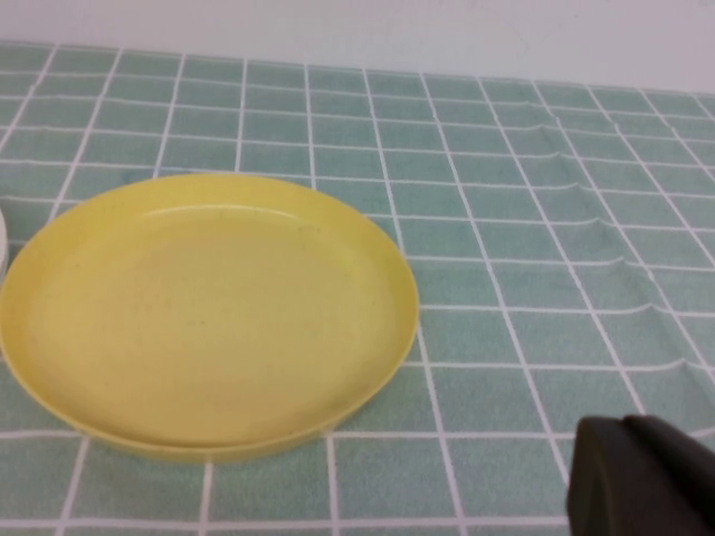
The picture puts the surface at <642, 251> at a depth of 0.411 m.
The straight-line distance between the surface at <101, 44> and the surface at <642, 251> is 0.420 m.
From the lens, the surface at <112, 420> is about 0.272 m away.
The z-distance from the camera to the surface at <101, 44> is 0.526 m.
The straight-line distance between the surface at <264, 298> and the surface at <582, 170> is 0.264 m.
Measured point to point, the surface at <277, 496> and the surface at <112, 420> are 0.074 m apart.
